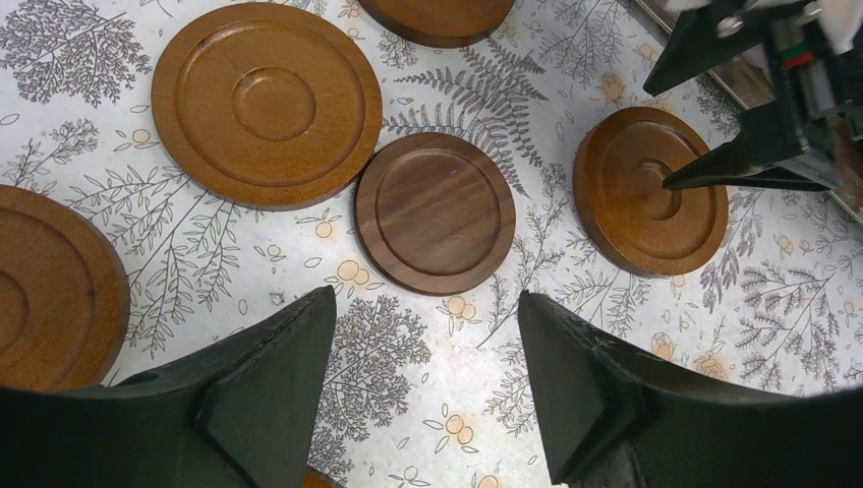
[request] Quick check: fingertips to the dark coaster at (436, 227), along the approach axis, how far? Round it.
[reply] 8 cm
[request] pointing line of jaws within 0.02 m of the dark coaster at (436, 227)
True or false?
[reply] false
